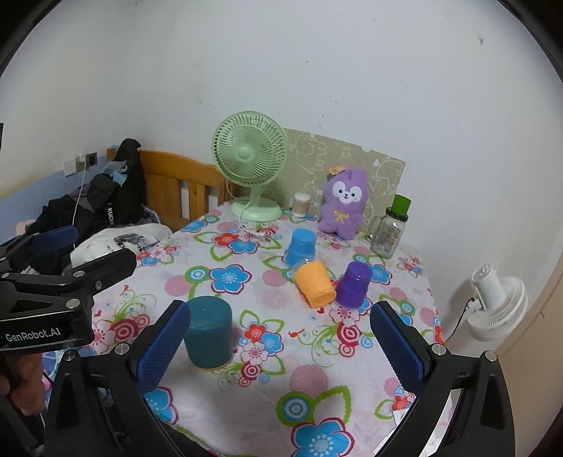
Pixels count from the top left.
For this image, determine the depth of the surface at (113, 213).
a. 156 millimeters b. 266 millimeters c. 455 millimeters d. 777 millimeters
d
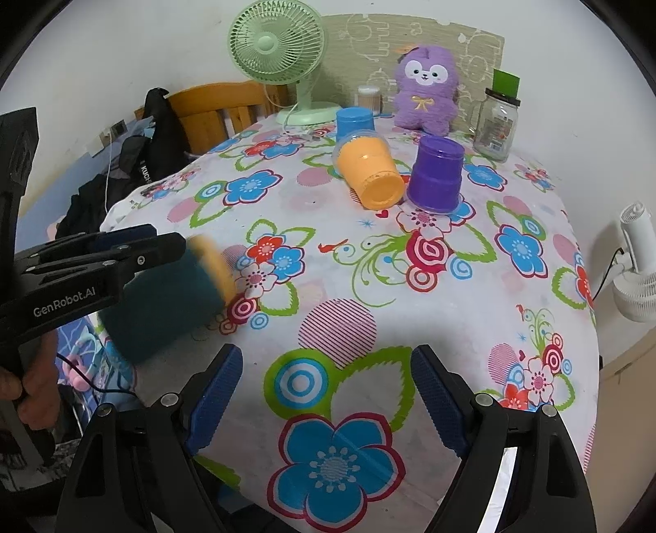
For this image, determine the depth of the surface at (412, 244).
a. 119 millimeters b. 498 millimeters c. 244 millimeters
c
